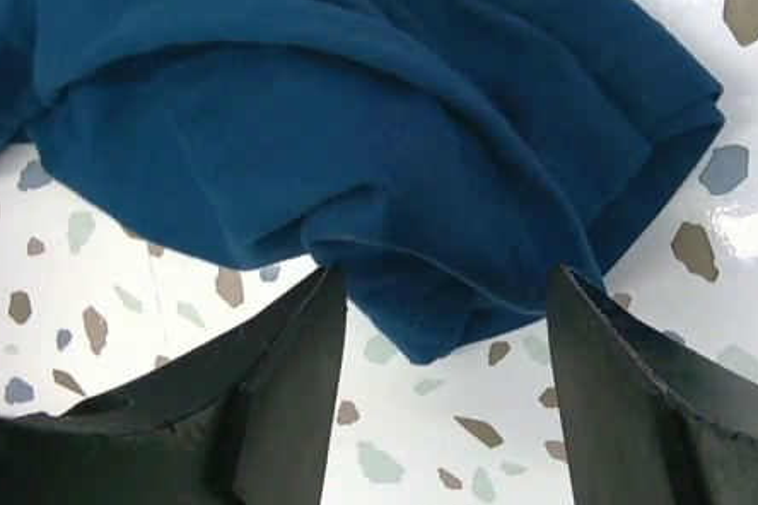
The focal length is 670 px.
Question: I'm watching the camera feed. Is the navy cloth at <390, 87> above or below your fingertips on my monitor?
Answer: In the picture, the navy cloth at <390, 87> is above the fingertips.

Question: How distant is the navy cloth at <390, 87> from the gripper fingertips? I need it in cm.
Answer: My estimate: 6.1cm.

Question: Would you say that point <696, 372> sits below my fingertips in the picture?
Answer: Yes.

